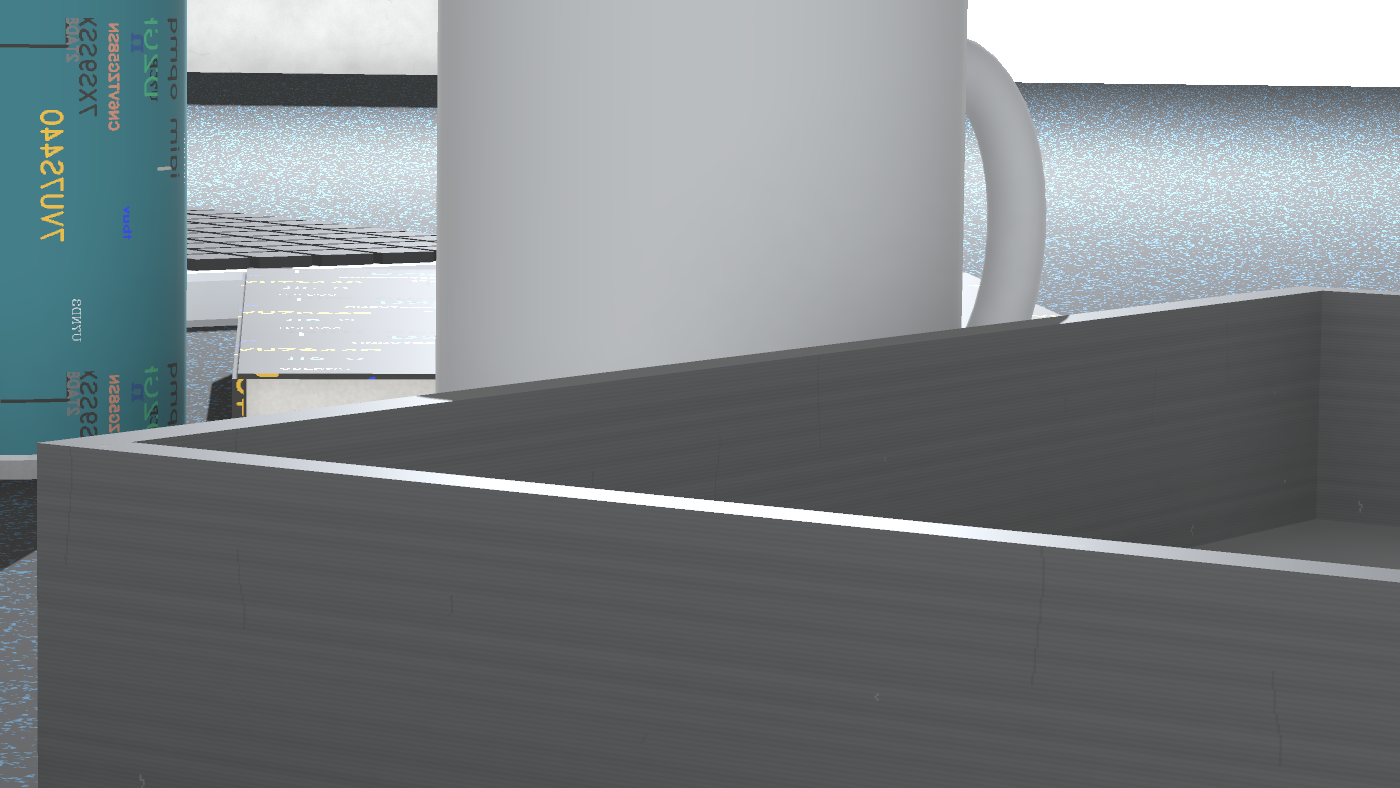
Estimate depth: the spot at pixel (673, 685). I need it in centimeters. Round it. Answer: 41
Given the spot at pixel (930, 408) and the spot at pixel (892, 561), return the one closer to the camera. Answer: spot at pixel (892, 561)
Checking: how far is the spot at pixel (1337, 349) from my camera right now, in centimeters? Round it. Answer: 70
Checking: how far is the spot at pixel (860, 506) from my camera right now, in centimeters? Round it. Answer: 58
